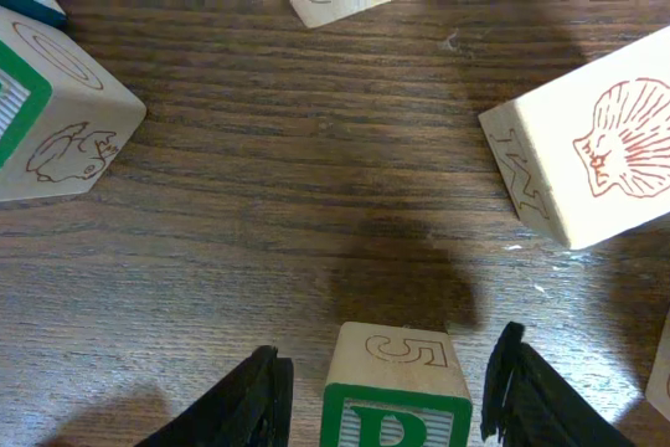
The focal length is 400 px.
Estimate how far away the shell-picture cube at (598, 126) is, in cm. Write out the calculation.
Real span ≈ 3.1 cm
Endpoints: (574, 70), (640, 224)
Span in the image = √((640 - 574)² + (224 - 70)²) = 168 px
Distance = focal length · real span / span in the image = 400 · 3.1 / 168 = 7.4 cm
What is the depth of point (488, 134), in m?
0.100
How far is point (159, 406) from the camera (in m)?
0.065
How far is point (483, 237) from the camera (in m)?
0.108
